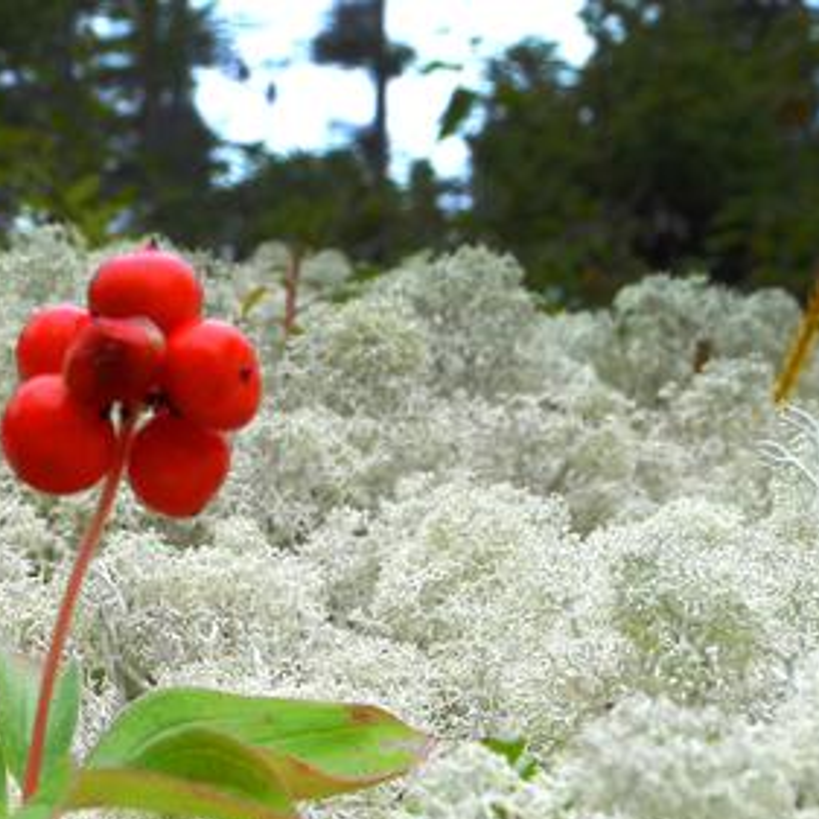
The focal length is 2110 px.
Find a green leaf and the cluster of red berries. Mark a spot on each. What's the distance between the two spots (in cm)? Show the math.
Green leaf: at (275, 738), depth ≈ 28.9 cm
Cluster of red berries: at (132, 386), depth ≈ 26.8 cm
Gap across the image ≈ 5.0 cm
Depth gap = 28.9 - 26.8 = 2.1 cm
Straight-line distance = sqrt(gap across the image^2 + depth gap^2) = sqrt(5.0^2 + 2.1^2) = 5.4 cm
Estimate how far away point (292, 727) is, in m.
0.290
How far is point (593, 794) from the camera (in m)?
0.258
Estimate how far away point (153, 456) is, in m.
0.277
